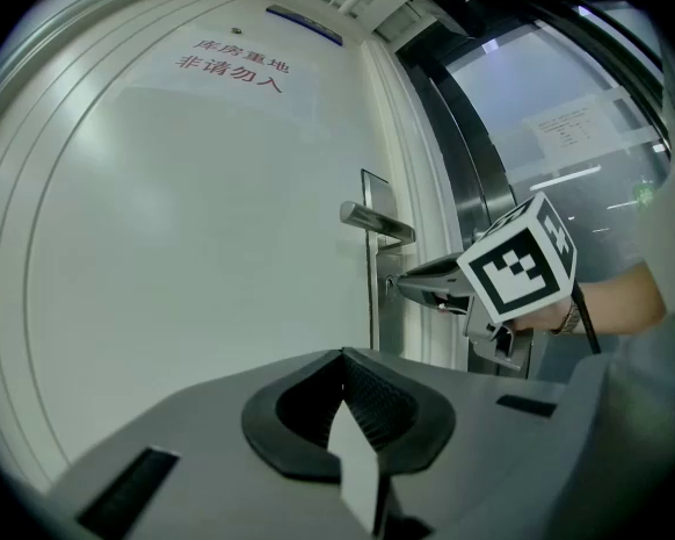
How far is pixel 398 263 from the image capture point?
11.70 inches

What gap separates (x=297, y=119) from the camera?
233mm

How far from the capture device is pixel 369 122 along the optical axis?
0.338 meters

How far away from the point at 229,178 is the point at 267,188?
47 mm

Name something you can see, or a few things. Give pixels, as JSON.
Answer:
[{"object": "blue strip", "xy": [310, 27]}]

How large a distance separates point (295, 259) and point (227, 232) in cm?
8.1

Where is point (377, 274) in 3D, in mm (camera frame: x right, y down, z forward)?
(63, 7, 271)

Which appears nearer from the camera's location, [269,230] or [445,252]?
[269,230]

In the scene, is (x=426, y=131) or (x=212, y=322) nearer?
(x=212, y=322)

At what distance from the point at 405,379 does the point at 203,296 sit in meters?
0.181

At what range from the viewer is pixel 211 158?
160 mm

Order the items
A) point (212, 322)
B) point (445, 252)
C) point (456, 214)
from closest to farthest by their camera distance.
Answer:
1. point (212, 322)
2. point (445, 252)
3. point (456, 214)

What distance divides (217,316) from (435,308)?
0.761 feet

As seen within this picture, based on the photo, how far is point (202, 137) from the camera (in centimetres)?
15.4

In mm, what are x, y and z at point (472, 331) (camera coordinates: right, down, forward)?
(123, 57, 133)

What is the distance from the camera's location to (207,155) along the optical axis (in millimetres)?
157

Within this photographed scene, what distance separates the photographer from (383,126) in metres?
0.365

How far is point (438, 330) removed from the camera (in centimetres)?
30.4
